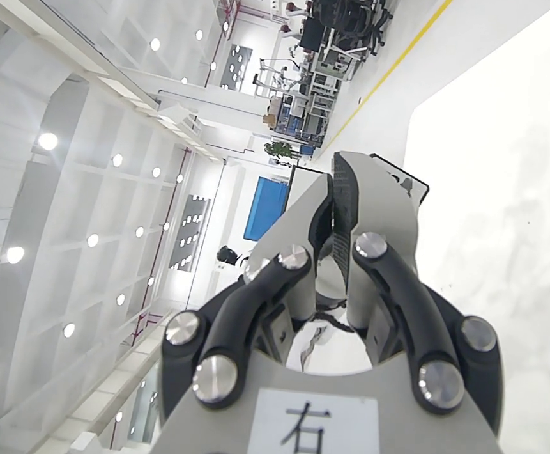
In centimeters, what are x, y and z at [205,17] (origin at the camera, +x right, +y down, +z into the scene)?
(-148.8, -439.2, 594.5)

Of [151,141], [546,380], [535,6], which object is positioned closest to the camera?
[546,380]

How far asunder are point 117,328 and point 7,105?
15.291ft

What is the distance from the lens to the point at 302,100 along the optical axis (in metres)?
5.952

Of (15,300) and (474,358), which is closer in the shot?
(474,358)

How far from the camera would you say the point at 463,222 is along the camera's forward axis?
401 mm

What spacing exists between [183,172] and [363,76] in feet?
15.328

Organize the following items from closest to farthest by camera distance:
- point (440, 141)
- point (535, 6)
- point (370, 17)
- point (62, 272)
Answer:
point (440, 141), point (535, 6), point (370, 17), point (62, 272)

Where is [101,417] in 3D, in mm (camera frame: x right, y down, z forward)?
(-2829, 3122, 5694)

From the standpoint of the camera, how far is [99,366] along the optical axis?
6.150m

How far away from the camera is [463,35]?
5.469 feet

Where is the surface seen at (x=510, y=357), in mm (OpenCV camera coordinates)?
(246, 139, 303)

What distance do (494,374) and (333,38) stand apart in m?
5.249

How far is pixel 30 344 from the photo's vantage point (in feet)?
14.770

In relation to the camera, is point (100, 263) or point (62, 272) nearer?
point (62, 272)

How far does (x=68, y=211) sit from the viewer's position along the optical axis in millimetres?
4485

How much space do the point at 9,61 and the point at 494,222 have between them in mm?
4197

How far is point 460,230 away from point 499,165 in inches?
4.31

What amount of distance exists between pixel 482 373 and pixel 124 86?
489.7 centimetres

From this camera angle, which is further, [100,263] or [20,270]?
[100,263]

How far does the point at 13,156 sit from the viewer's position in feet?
11.047

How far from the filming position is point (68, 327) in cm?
518.7

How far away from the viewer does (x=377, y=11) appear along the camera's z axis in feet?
12.745
